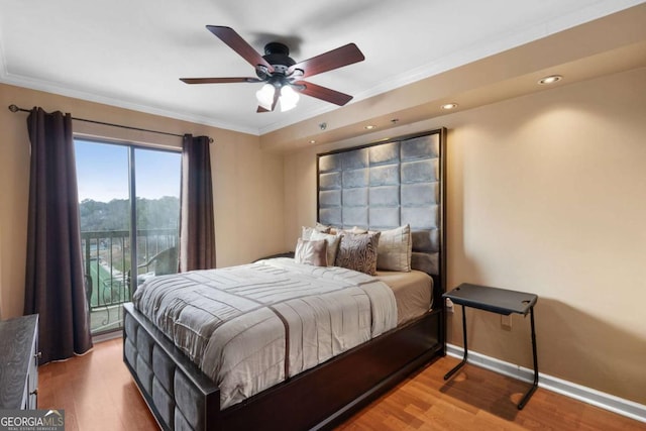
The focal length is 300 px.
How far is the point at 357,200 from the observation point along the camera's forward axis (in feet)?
11.9

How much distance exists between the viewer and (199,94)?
10.1ft

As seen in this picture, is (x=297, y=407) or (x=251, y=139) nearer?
(x=297, y=407)

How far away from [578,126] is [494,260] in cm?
122

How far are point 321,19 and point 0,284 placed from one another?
3494 mm

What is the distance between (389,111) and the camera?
112 inches

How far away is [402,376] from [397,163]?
2056mm

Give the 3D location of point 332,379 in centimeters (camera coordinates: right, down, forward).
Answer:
(6, 104, 189)

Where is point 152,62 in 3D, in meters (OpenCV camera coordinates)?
(-1.40, -1.26, 2.44)

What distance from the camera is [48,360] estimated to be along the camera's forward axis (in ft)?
9.04

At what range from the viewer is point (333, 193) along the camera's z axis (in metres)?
3.92

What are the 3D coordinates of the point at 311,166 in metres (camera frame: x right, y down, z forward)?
(-0.17, -0.73, 4.38)

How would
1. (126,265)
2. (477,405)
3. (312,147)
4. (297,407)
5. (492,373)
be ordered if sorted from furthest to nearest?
(312,147) > (126,265) > (492,373) > (477,405) > (297,407)

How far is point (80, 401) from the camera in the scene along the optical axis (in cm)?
220

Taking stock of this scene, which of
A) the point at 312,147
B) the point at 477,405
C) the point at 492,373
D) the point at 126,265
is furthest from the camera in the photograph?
the point at 312,147

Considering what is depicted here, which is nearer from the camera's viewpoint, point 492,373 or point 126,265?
point 492,373

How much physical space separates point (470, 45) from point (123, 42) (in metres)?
2.56

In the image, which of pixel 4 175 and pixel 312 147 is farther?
pixel 312 147

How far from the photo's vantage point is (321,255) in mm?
2955

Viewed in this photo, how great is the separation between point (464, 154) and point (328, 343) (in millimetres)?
2141

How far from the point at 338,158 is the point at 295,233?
1.45 m

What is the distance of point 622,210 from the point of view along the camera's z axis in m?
2.08

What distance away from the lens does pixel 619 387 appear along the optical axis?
2084 millimetres
